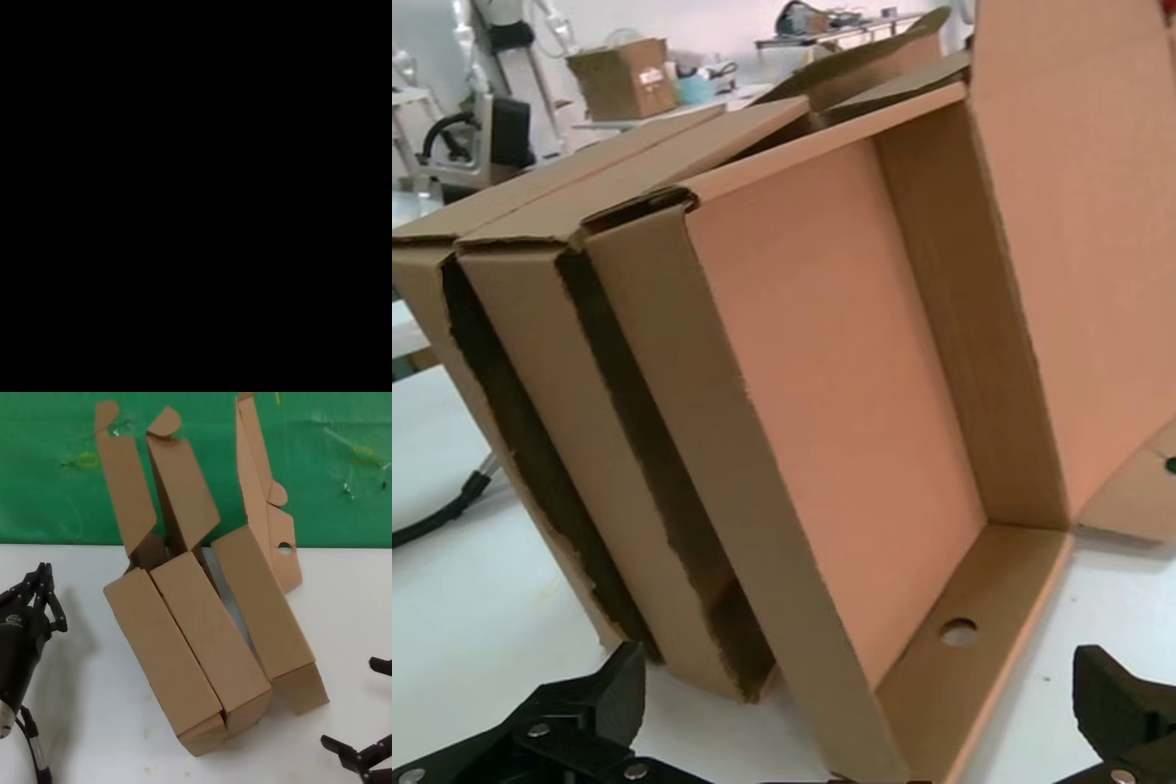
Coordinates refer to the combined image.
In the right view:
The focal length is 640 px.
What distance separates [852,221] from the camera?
0.955 ft

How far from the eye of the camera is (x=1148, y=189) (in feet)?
1.190

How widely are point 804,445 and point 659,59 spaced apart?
9.172 feet

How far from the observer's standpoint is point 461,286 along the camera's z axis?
0.224m

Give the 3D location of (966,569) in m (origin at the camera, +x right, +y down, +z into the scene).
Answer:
(0.101, 0.098, 0.349)

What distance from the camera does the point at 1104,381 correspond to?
361mm

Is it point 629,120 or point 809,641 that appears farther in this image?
point 629,120

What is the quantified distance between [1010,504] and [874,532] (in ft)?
0.366

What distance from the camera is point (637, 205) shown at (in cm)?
18.0

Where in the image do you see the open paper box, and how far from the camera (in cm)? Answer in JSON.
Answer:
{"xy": [839, 425], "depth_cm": 28.1}

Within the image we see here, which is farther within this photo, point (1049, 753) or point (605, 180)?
point (1049, 753)

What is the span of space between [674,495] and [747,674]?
11.3cm

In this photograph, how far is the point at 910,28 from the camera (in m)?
0.464

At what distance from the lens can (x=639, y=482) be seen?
23.6 cm

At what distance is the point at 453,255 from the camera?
0.217 metres

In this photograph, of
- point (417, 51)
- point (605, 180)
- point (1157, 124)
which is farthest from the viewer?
point (417, 51)

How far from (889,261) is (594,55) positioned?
2.856 m

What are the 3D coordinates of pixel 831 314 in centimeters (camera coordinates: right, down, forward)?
(2.1, -3.4, 28.0)
